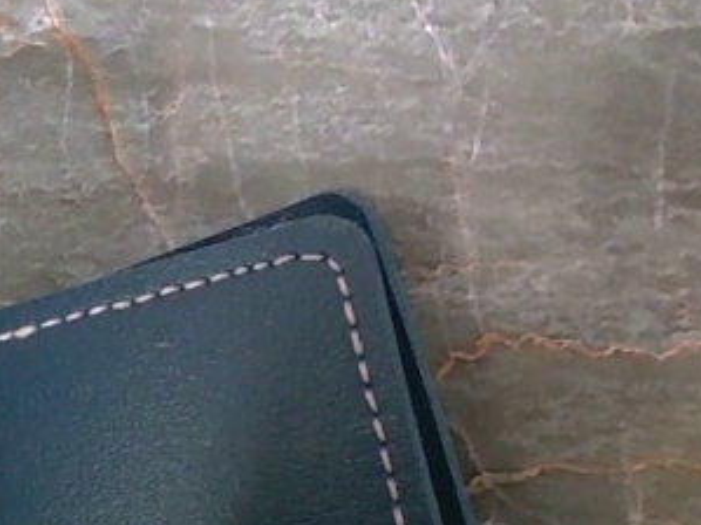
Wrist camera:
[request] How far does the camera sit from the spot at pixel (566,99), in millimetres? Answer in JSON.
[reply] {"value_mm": 93}
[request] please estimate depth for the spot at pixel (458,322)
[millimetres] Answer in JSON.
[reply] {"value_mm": 102}
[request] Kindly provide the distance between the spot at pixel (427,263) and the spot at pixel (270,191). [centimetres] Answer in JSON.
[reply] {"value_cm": 2.1}
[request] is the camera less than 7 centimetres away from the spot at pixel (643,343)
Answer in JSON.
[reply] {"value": false}
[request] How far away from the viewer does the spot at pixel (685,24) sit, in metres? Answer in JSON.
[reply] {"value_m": 0.088}
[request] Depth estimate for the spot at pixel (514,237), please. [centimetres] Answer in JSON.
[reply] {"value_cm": 9.8}
